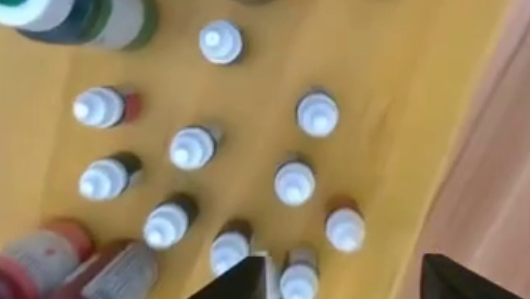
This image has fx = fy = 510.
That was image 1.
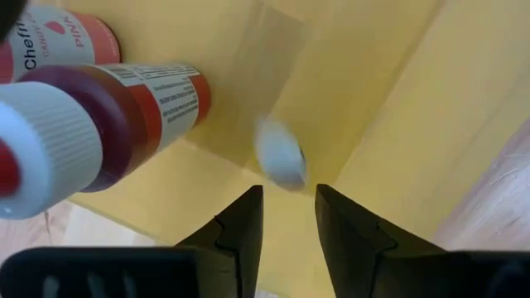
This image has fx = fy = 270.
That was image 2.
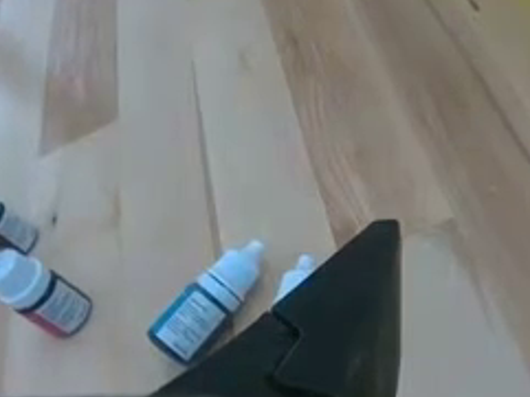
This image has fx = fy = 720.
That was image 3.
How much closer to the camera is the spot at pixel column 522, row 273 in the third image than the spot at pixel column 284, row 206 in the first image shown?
40 millimeters.
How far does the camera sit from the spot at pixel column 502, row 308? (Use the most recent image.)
219 millimeters.
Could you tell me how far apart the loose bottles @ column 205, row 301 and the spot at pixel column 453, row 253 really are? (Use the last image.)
87 millimeters.
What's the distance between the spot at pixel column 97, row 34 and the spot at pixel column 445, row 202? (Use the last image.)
270 millimeters.
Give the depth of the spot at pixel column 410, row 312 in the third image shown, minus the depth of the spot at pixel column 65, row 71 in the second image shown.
162 millimeters.
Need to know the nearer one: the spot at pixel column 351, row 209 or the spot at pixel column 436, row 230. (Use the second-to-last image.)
The spot at pixel column 351, row 209.
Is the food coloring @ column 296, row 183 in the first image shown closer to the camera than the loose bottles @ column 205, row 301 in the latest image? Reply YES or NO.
YES.
